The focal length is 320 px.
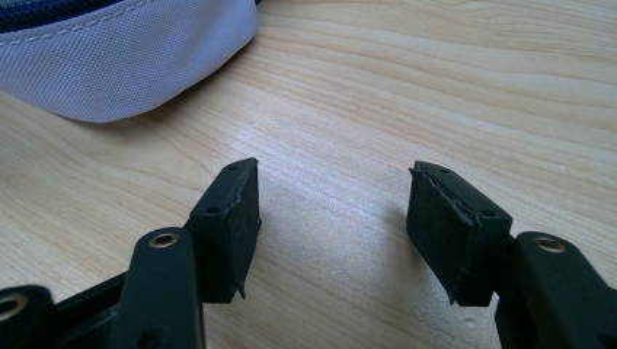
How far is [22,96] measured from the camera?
0.10 meters

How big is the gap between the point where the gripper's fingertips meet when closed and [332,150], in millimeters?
19

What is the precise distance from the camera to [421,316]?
9.3 centimetres

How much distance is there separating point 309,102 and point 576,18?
0.496ft

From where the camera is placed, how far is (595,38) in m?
0.16

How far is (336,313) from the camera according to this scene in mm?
94

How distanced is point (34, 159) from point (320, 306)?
12.1 cm

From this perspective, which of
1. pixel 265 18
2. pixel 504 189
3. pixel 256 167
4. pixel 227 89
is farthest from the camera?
pixel 265 18

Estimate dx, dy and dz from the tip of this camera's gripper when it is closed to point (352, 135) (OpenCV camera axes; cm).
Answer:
(0.9, -2.2, 1.3)

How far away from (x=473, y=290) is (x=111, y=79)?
0.391 ft

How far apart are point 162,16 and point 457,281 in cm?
11.4

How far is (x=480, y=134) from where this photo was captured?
4.97 inches

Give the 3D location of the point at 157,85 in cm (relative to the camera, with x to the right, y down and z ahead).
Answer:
(-5.3, -3.2, 11.2)

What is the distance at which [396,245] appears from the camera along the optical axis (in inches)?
4.09

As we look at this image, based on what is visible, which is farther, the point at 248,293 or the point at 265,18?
the point at 265,18

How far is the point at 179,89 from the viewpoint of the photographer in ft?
0.40

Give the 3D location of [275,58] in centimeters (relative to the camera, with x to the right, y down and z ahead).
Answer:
(-1.5, -5.4, 14.8)

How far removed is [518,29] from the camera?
0.16 metres

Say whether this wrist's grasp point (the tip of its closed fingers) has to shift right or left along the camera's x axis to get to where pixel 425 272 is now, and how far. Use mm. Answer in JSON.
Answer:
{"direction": "right", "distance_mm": 28}

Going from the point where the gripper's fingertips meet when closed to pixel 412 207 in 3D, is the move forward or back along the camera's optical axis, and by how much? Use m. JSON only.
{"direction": "back", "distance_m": 0.023}

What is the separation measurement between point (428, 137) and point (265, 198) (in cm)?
6.8

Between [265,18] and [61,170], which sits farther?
[265,18]

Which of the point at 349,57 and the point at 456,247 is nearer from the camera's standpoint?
the point at 456,247

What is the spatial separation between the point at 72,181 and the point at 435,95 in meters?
0.15

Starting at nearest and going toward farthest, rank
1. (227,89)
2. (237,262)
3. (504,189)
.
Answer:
(237,262)
(504,189)
(227,89)

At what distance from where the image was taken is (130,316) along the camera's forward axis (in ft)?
0.15

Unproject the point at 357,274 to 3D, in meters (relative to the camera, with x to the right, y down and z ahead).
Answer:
(0.015, 0.031, 0.099)
